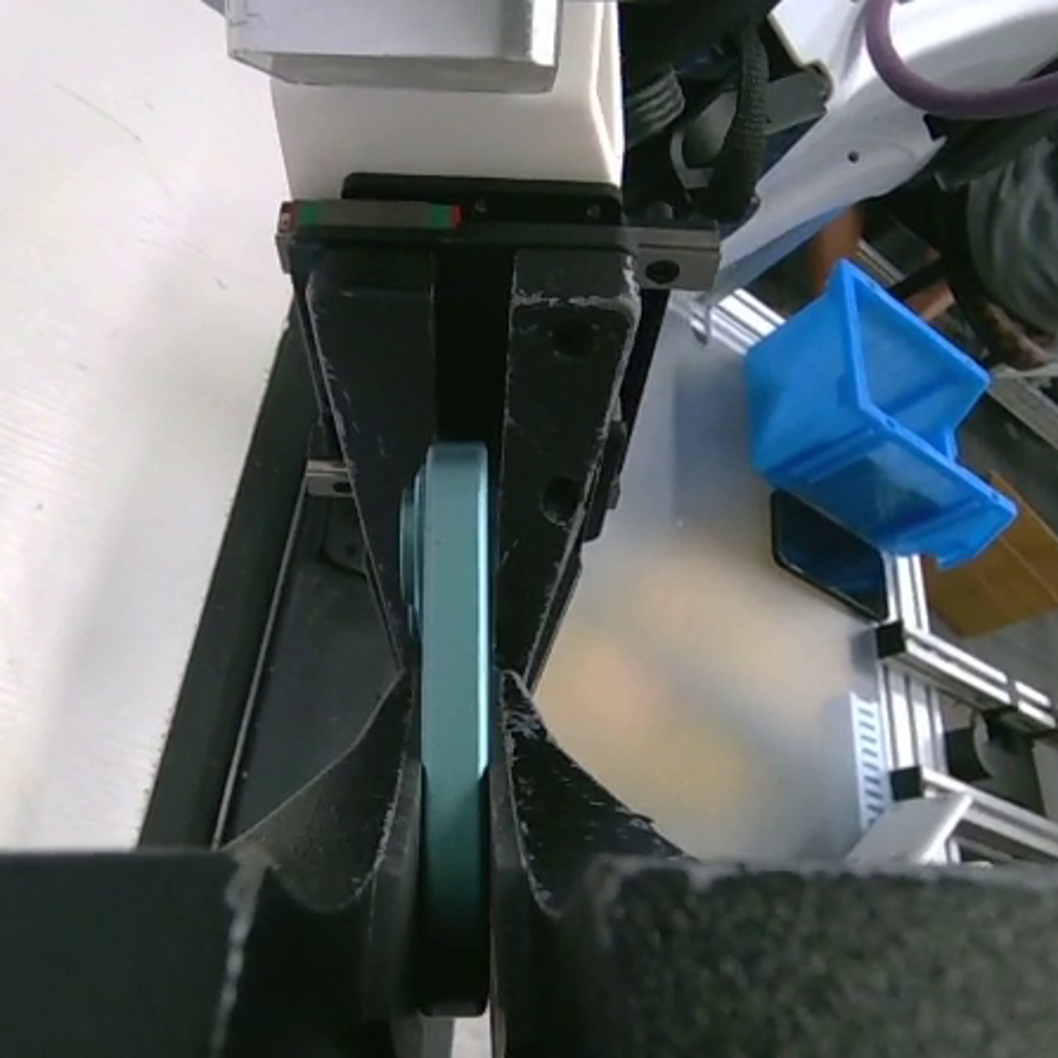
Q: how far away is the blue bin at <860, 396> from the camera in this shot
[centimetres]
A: approximately 66.8 cm
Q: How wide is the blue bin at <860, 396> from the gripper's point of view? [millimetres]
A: approximately 246 mm
